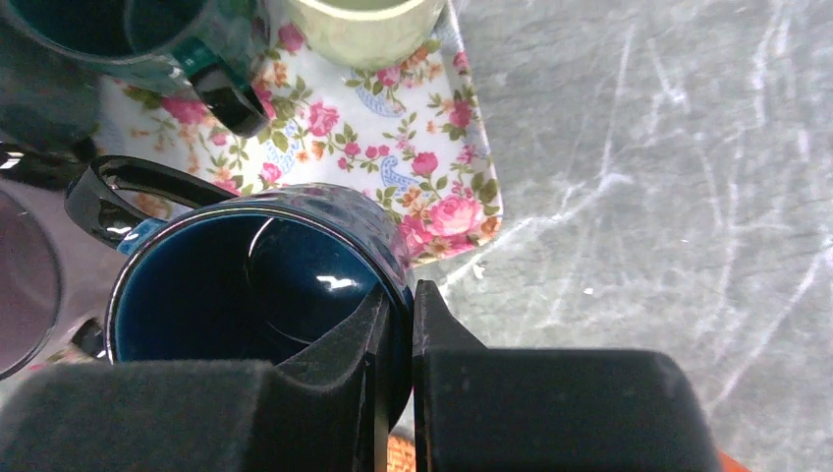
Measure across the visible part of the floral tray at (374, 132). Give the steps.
Real size: about 22.3 cm
Edges: (99, 148), (484, 131)
Size in the image = sqrt((484 - 99)^2 + (148 - 131)^2) = 385 px
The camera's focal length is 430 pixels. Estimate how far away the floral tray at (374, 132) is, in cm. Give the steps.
Distance from the camera = focal length * real size / size in the image = 430 * 22.3 / 385 = 24.9 cm
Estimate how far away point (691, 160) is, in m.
0.284
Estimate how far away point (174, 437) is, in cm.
3.0
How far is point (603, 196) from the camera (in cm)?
28.0
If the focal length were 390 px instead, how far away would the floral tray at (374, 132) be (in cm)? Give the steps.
Distance from the camera = focal length * real size / size in the image = 390 * 22.3 / 385 = 22.6 cm
